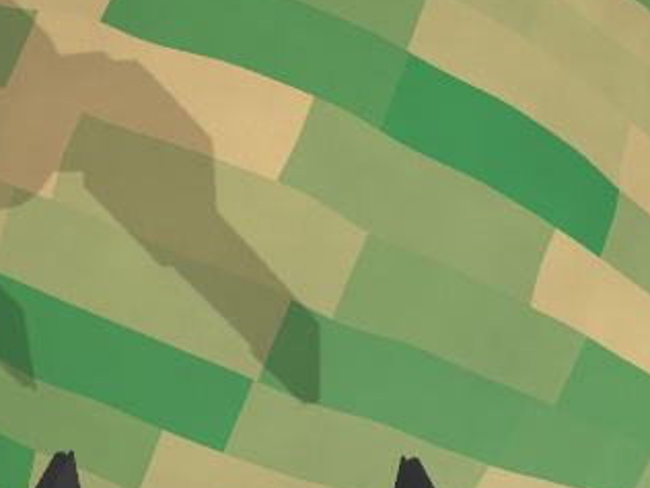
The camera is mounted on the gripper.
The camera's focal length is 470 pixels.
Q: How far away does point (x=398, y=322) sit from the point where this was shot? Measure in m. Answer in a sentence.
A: From where the picture was taken, point (x=398, y=322) is about 0.134 m away.
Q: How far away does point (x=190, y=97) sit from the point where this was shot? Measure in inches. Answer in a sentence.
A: Relative to the camera, point (x=190, y=97) sits at a depth of 4.8 in.
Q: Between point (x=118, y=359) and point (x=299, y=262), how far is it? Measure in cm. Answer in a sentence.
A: The direct distance between point (x=299, y=262) and point (x=118, y=359) works out to 5.9 cm.
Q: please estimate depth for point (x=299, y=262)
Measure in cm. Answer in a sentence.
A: Point (x=299, y=262) is at a depth of 12.8 cm.
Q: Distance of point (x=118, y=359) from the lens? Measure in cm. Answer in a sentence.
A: The camera sees point (x=118, y=359) at a depth of 12.1 cm.
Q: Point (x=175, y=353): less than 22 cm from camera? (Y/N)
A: Y.
